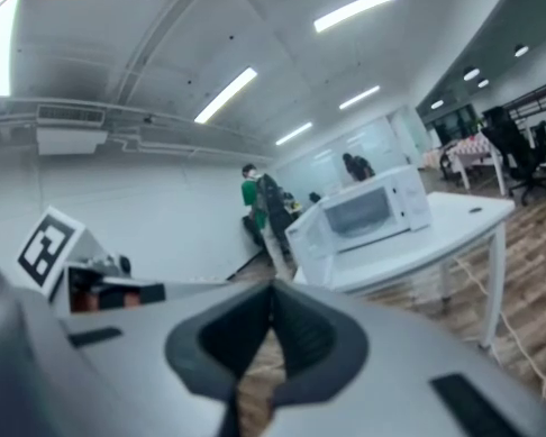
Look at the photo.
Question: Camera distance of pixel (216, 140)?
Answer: About 4000mm.

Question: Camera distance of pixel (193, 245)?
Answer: About 3102mm.

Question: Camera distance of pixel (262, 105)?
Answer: About 3980mm.

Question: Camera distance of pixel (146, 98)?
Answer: About 2089mm.

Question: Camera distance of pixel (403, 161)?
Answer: About 4233mm.

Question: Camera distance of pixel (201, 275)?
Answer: About 3035mm.

